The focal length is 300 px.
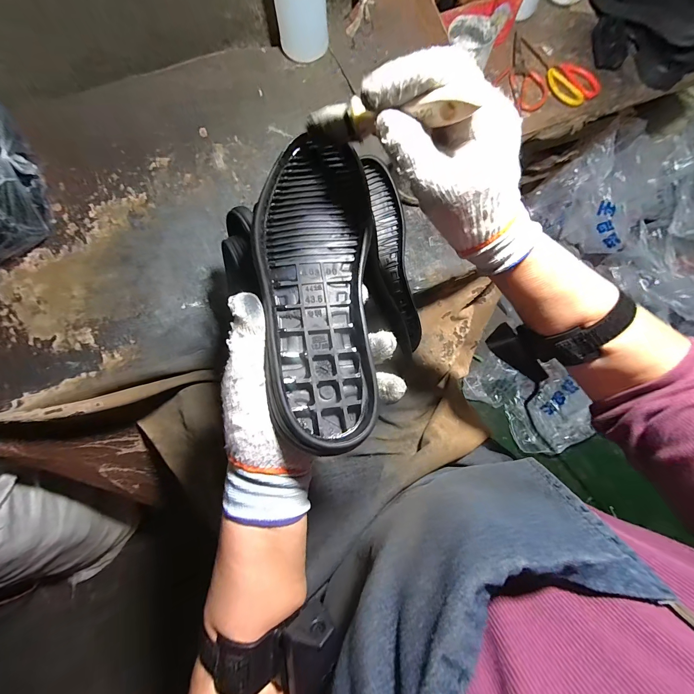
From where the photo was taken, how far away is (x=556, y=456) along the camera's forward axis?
35.45 inches

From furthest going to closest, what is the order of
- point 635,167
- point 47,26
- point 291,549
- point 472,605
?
point 635,167 → point 47,26 → point 291,549 → point 472,605

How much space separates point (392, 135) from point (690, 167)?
1096 mm

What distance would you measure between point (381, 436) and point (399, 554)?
0.728 feet

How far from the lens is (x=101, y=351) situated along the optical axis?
0.441m

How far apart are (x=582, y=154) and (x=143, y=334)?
1154mm

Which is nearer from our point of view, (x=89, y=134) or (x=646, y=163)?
(x=89, y=134)

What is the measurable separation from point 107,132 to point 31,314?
346mm

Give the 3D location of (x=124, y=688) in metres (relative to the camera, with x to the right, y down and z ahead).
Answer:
(-0.645, 0.990, 0.877)

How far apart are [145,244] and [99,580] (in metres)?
0.997

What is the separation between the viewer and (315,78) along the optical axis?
0.580 meters

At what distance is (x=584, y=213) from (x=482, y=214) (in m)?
0.944

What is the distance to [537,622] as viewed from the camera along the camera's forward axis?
172 mm

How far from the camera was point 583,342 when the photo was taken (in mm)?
262

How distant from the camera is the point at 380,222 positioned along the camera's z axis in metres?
0.462

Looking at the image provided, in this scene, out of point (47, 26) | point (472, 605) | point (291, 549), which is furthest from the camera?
point (47, 26)

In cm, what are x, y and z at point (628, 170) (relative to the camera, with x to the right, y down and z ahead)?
(79.2, -49.8, 85.1)

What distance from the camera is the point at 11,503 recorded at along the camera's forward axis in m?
0.557

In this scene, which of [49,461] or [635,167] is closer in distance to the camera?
[49,461]

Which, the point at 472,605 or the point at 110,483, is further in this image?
the point at 110,483

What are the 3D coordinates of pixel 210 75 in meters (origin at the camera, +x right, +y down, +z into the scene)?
(-0.258, -0.512, 0.568)

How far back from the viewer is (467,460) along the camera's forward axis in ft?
1.359

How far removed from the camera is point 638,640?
5.84 inches
